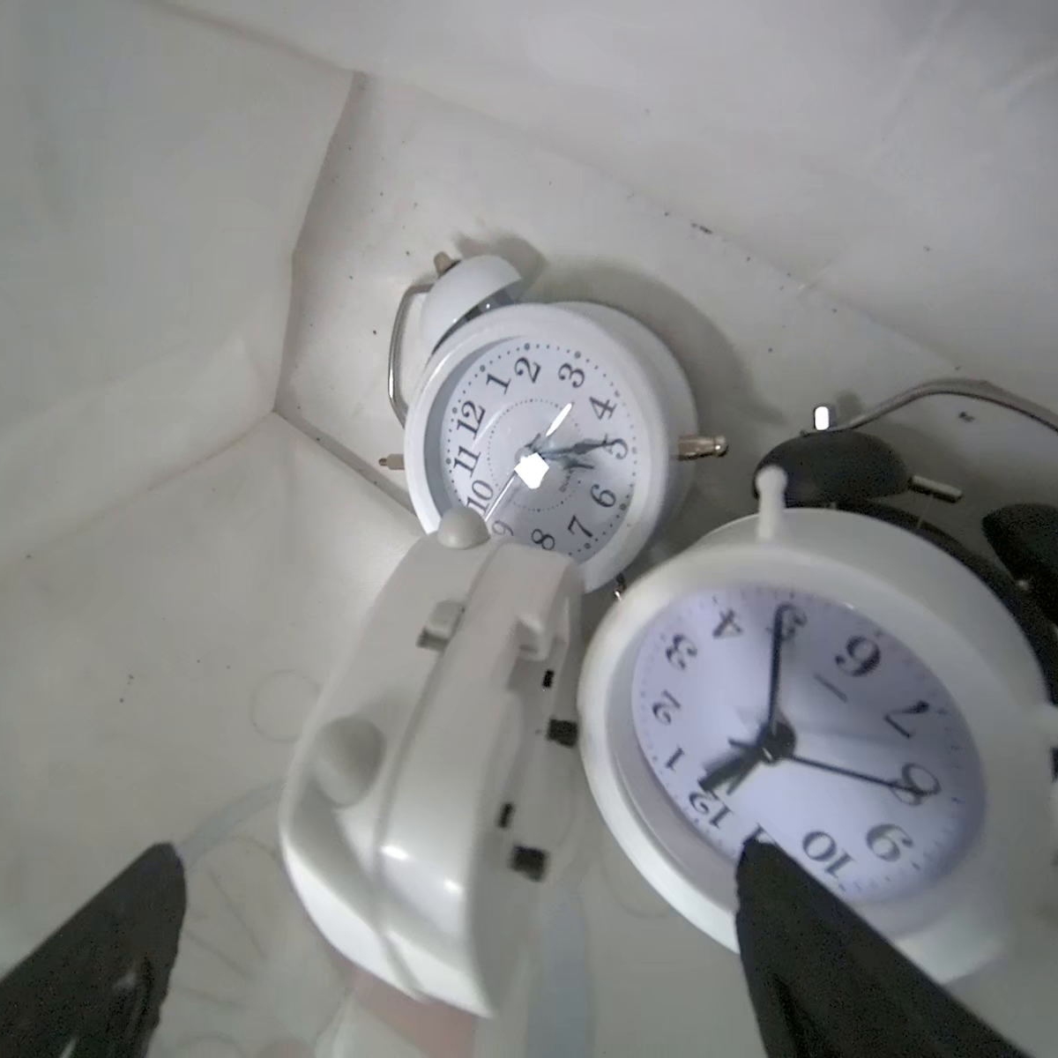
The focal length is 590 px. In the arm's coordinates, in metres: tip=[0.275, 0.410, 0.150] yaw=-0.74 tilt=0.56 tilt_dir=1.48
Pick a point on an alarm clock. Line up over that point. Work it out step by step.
Alarm clock: at (826, 677)
Going straight down, the gripper lands at: (564, 739)
Gap right in the image ≈ 0.056 m
Gap up in the image ≈ 0.022 m
Image right, in the arm's axes = (cos(yaw), sin(yaw)) = (cos(-0.74), sin(-0.74)) = (0.738, -0.674)
Image up, in the arm's axes = (-sin(yaw), cos(yaw)) = (0.674, 0.738)
Move = gap right × image right + gap up × image up = 0.056 × (0.738, -0.674) + 0.022 × (0.674, 0.738) = (0.056, -0.022) m
Goal = tip + move = (0.275, 0.410) + (0.056, -0.022) = (0.331, 0.388) m
Distance to move = √(0.056² + (-0.022)²) = 0.060 m
Lined up to begin with (within 0.02 m)? 0.060 ≥ 0.02, so no
